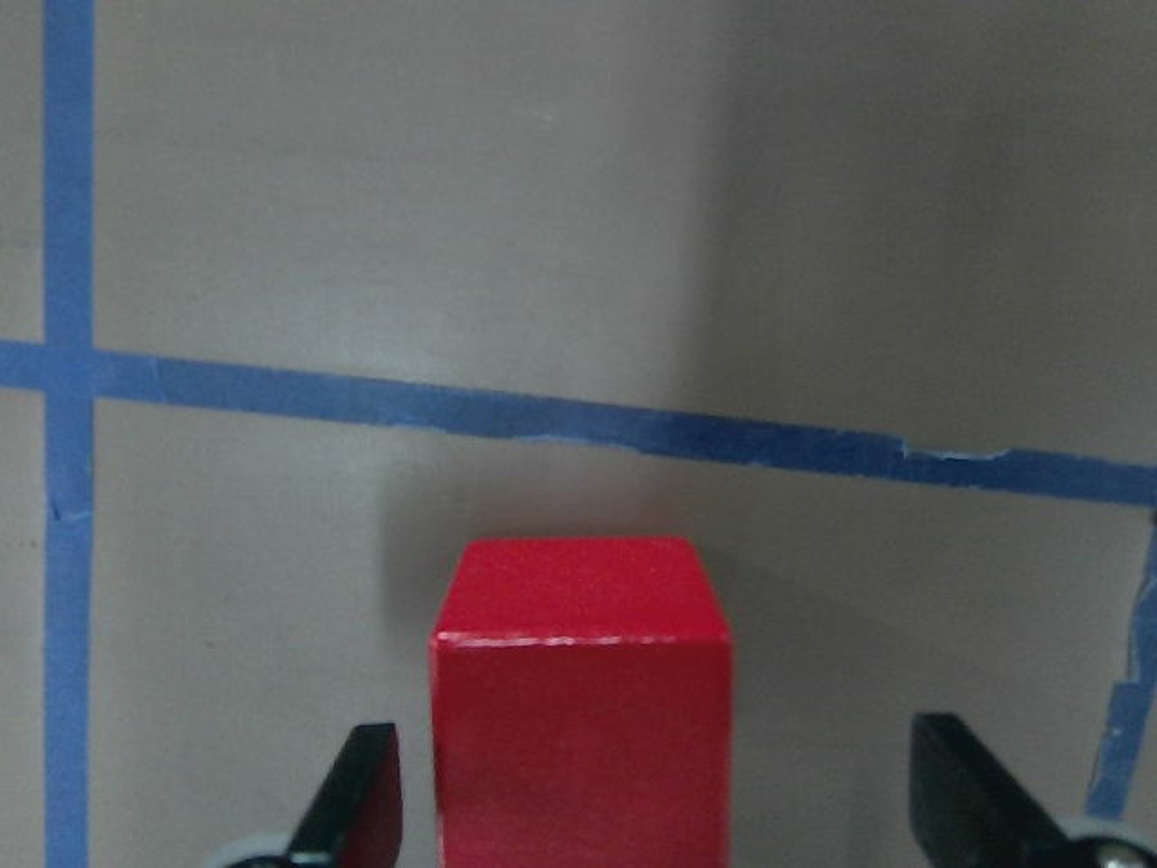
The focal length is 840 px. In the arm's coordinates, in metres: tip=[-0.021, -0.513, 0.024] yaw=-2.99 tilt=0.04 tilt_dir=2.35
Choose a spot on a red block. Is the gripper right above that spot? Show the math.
Red block: pixel (581, 651)
Going straight down, the gripper lands at: (648, 737)
Gap right in the image ≈ -0.012 m
Gap up in the image ≈ 0.027 m
Image right, in the arm's axes = (cos(yaw), sin(yaw)) = (cos(-2.99), sin(-2.99)) = (-0.989, -0.151)
Image up, in the arm's axes = (-sin(yaw), cos(yaw)) = (0.151, -0.989)
Move = gap right × image right + gap up × image up = -0.012 × (-0.989, -0.151) + 0.027 × (0.151, -0.989) = (0.016, -0.025) m
Target = tip + move = (-0.021, -0.513) + (0.016, -0.025) = (-0.005, -0.538) m
Distance to move = √(0.016² + (-0.025)²) = 0.030 m
Lined up (within 0.02 m)? 0.030 ≥ 0.02, so no
